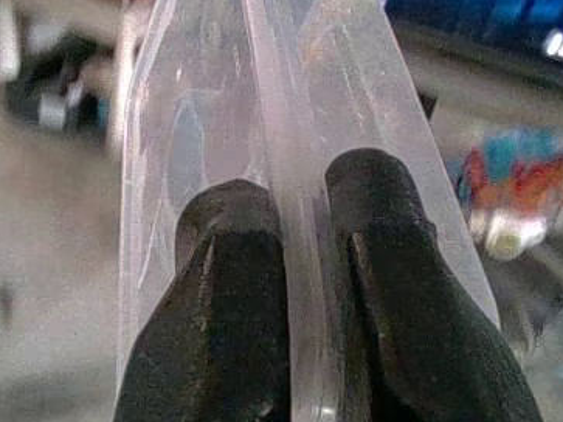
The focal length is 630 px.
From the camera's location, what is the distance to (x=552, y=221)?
1103 mm

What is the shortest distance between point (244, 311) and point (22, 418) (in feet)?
3.242

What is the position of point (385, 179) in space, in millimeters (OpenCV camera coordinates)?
(14, -4, 86)

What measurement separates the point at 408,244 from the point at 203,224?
2.5cm

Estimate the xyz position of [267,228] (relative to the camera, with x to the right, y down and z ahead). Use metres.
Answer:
(-0.002, 0.002, 0.078)

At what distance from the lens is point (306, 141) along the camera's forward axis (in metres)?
0.097

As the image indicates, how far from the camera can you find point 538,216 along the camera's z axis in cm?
114.8

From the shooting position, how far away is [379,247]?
0.238 feet

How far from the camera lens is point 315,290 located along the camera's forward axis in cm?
8.4

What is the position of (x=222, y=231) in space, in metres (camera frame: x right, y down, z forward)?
(-0.007, 0.003, 0.075)

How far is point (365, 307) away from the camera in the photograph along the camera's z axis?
2.64 inches

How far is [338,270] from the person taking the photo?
8.0 cm

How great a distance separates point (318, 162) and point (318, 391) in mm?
33

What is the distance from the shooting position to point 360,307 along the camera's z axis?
0.068 meters

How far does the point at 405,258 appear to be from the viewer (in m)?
0.071
